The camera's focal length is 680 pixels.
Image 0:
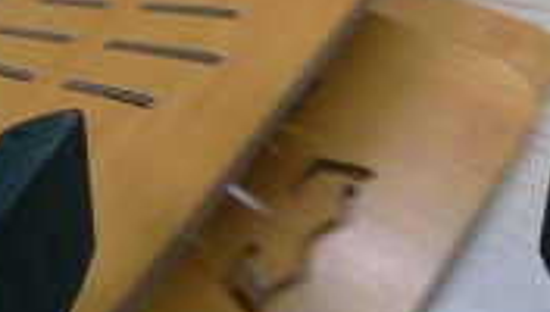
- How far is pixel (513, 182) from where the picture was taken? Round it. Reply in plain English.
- It's roughly 0.16 m from the lens.
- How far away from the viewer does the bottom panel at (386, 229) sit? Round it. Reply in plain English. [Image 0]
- Approximately 0.15 m.
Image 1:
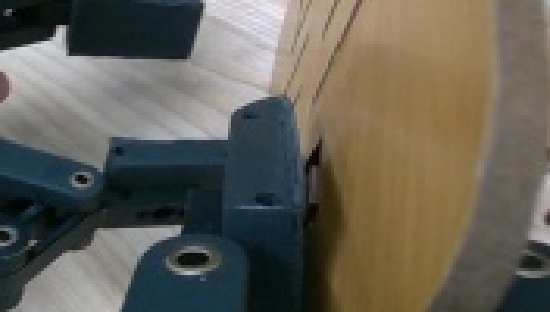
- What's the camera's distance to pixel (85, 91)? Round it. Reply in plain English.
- 0.24 m or so.
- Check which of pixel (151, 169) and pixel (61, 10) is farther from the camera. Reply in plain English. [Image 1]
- Pixel (61, 10) is the more distant one.
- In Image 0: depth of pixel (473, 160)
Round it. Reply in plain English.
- It's about 0.16 m away.
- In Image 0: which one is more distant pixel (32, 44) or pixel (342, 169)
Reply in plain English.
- Pixel (32, 44) is the farther one.
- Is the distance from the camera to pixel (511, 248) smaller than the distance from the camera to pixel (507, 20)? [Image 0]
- yes
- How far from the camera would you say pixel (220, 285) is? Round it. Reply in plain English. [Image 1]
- Roughly 0.07 m.
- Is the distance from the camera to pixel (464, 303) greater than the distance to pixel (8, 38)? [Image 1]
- no
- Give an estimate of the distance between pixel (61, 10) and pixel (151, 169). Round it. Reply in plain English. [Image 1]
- Around 0.07 m, point to point.
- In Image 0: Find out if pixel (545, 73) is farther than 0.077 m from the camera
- yes
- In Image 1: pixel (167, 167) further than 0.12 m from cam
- yes
